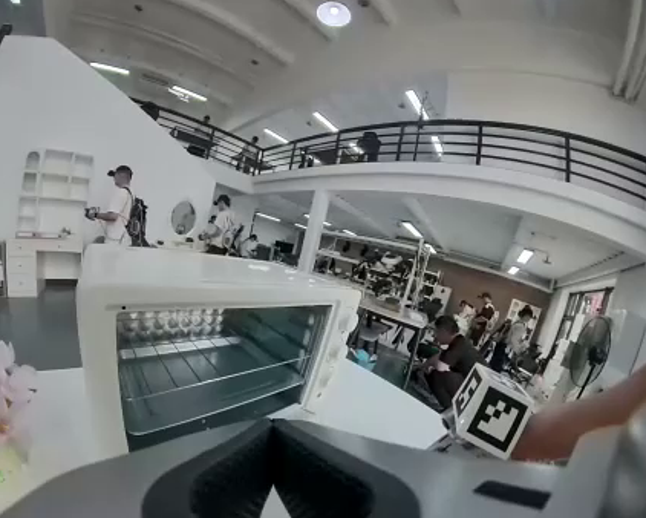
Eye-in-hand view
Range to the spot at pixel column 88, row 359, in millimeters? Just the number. 110
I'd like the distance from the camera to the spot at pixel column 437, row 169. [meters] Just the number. 3.201
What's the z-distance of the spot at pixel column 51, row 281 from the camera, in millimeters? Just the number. 1841
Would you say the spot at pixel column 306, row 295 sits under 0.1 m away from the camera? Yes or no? no
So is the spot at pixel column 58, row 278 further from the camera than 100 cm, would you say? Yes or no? yes
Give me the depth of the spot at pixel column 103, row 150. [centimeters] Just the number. 221.1
